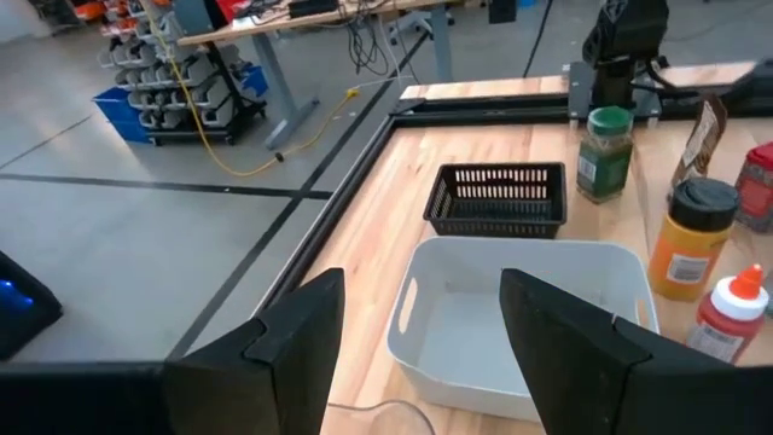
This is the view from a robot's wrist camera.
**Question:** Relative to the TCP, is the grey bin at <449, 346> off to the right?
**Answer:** Yes.

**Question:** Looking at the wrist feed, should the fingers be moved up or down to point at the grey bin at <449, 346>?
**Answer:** down

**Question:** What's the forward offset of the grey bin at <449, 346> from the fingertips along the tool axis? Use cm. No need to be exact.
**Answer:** 22

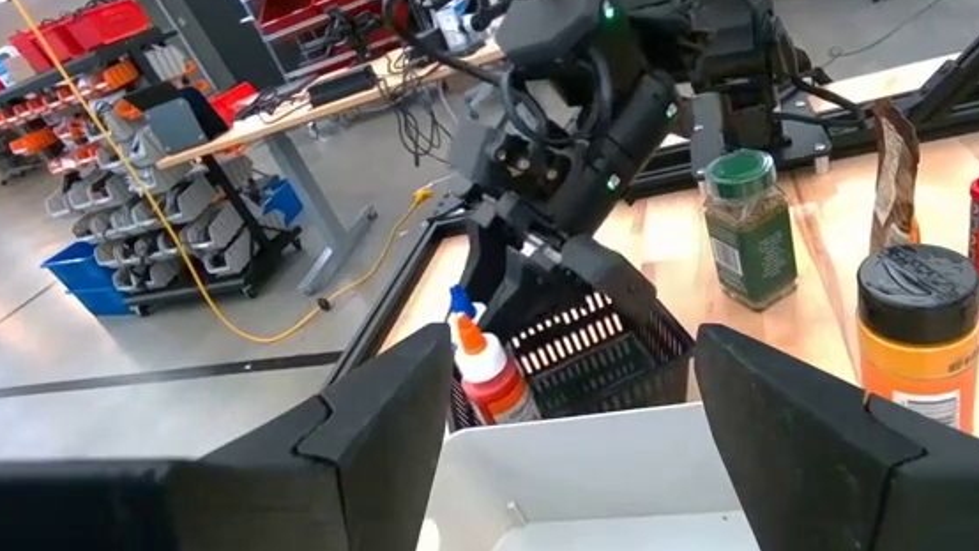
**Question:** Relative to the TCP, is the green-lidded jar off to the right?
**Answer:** Yes.

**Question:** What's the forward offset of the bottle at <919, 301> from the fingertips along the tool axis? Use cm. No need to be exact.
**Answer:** 11

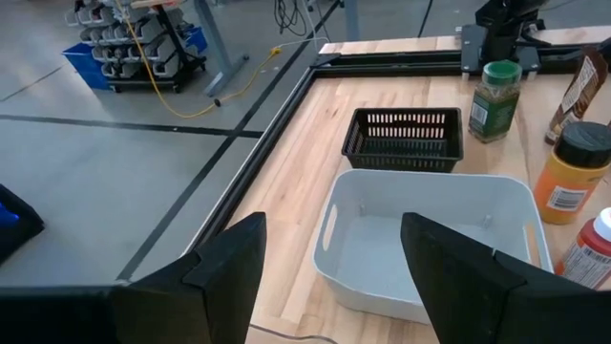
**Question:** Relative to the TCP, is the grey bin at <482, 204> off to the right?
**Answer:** Yes.

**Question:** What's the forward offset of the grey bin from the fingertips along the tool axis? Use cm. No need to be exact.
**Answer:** 21

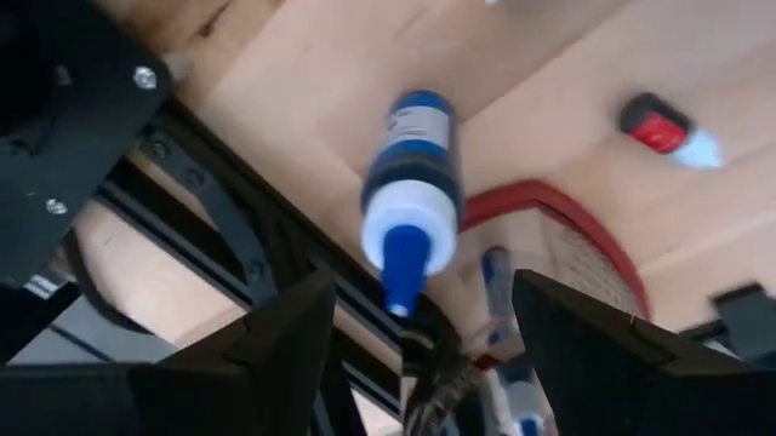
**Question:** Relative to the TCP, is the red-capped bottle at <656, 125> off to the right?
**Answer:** Yes.

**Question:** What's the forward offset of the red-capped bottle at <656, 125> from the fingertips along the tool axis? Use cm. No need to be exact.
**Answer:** 8

